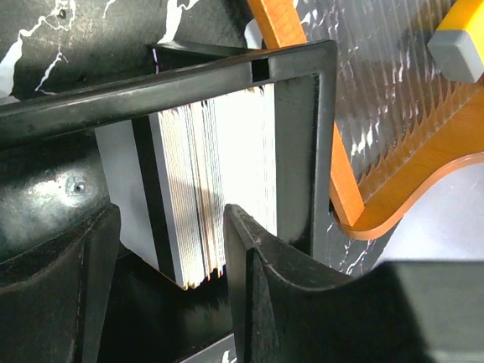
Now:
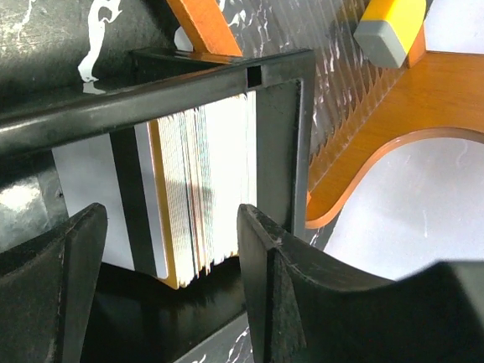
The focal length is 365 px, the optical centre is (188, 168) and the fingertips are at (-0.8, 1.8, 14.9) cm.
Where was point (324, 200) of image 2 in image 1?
[378, 212]
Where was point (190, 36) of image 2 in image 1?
[262, 27]
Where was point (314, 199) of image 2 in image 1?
[368, 210]
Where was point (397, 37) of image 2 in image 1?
[476, 49]
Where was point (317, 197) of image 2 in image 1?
[371, 208]
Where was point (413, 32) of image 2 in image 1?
out of view
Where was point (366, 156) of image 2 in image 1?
[429, 172]
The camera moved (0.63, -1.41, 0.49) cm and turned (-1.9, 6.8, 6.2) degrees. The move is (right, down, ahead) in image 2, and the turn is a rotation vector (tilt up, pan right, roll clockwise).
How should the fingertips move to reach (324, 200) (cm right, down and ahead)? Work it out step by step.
In image 1: (378, 212)
Lens distortion: small
With the camera's turn undone = (378, 212) rotated by (1.9, -6.8, -6.2) degrees = (328, 180)
Shift in y = 180 - 200 = -20 px
Pixels from centre = 180 - 168 = 12 px
Depth = (focal length * move down - pixels from centre * move ahead) / shift = (365 * (-1.41) - 12 * 0.49) / (-20) = (-514.65 - 5.88) / (-20) = -520.53 / (-20) = 26.0 cm
Right of the camera = (x - centre x) * depth / focal length = (324 - 188) * 26.0 / 365 = 9.7 cm
Down from the camera = (y - centre y) * depth / focal length = (200 - 168) * 26.0 / 365 = 2.3 cm
From the fingertips = (right, down, depth) - fingertips = (9.7, 2.3, 26.0) - (-0.8, 1.8, 14.9) = (10.5, 0.5, 11.1) cm
Between the fingers? no
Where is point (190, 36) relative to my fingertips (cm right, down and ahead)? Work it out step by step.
In image 1: (262, 27)
Lens distortion: small
With the camera's turn undone = (262, 27) rotated by (1.9, -6.8, -6.2) degrees = (202, 10)
Shift in y = 10 - 36 = -26 px
Pixels from centre = 10 - 168 = -158 px
Depth = (focal length * move down - pixels from centre * move ahead) / shift = (365 * (-1.41) - (-158) * 0.49) / (-26) = (-514.65 - (-77.42)) / (-26) = -437.23 / (-26) = 16.8 cm
Right of the camera = (x - centre x) * depth / focal length = (190 - 188) * 16.8 / 365 = 0.1 cm
Down from the camera = (y - centre y) * depth / focal length = (36 - 168) * 16.8 / 365 = -6.1 cm
From the fingertips = (right, down, depth) - fingertips = (0.1, -6.1, 16.8) - (-0.8, 1.8, 14.9) = (0.9, -7.9, 1.9) cm
Between the fingers? no
